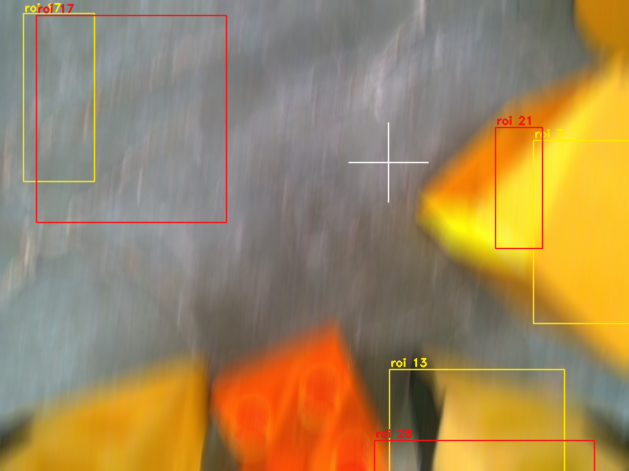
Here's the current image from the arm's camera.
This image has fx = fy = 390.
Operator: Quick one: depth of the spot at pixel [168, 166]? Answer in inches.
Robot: 3.5
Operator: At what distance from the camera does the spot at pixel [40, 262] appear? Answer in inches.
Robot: 3.6
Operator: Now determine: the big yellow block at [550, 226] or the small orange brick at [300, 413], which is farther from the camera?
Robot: small orange brick
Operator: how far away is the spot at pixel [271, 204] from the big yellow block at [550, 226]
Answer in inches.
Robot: 2.2
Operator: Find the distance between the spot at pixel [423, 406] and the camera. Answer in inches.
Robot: 3.2
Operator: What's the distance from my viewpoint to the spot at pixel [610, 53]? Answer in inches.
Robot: 3.4
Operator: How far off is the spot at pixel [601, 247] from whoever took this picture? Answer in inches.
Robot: 2.4
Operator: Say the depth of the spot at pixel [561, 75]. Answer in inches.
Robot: 3.5
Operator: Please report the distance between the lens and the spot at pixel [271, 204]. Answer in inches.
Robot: 3.6
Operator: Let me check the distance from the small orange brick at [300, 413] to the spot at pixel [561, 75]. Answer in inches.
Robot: 3.8
